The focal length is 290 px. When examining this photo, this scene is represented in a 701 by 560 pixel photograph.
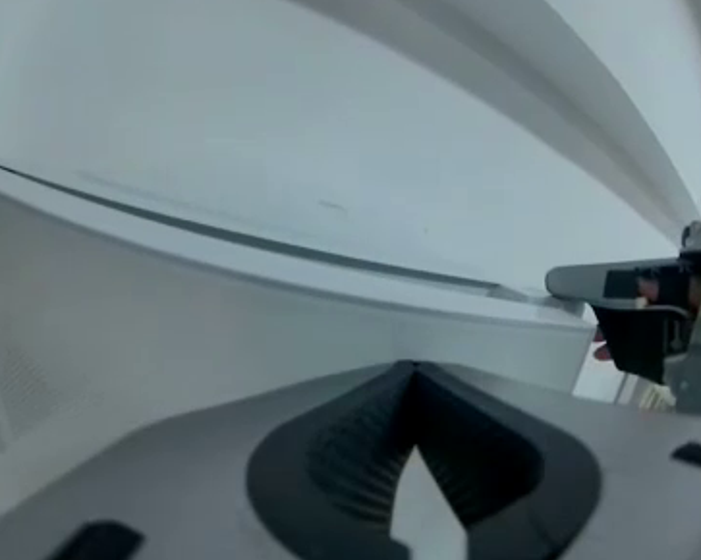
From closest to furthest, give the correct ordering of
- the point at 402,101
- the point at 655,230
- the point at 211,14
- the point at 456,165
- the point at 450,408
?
the point at 450,408, the point at 211,14, the point at 402,101, the point at 456,165, the point at 655,230

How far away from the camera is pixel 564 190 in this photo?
23.52 inches

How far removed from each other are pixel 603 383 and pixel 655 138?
1.080m

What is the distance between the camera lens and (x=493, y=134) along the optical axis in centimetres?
48.9

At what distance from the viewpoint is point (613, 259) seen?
30.47 inches

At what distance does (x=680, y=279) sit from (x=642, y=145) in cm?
91.3

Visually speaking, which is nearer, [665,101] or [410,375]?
[410,375]

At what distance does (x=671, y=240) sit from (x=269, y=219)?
6.424ft

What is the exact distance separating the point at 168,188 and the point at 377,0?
44.1cm

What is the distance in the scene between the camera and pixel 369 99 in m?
0.407

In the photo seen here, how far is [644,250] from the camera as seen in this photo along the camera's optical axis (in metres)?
0.872

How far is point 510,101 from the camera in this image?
478 millimetres

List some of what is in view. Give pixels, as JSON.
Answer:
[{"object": "white door", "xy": [192, 286]}]

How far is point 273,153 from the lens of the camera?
0.395 meters

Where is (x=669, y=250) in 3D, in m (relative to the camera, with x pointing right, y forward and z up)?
(1.744, 1.023, 0.072)

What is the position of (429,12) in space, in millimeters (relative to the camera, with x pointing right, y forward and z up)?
(120, 375, 482)

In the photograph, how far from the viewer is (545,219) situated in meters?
0.598

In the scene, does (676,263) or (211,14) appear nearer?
(676,263)
